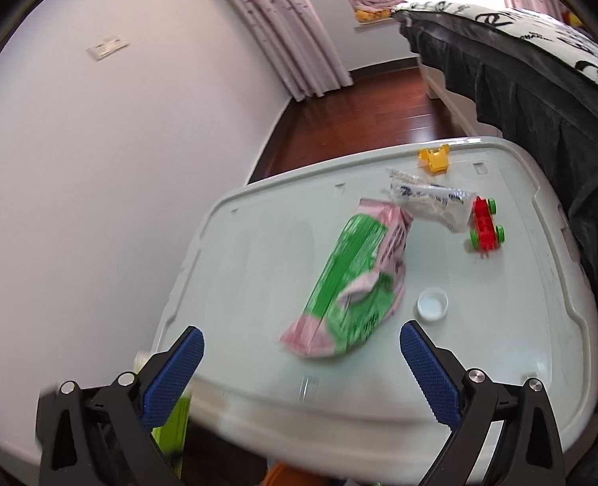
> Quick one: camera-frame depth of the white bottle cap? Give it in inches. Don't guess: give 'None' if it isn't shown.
8.7 inches
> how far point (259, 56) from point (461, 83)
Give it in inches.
60.4 inches
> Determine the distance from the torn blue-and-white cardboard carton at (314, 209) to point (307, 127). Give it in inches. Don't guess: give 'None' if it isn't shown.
None
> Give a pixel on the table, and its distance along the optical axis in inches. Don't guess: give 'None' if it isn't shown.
(240, 261), 15.7 inches
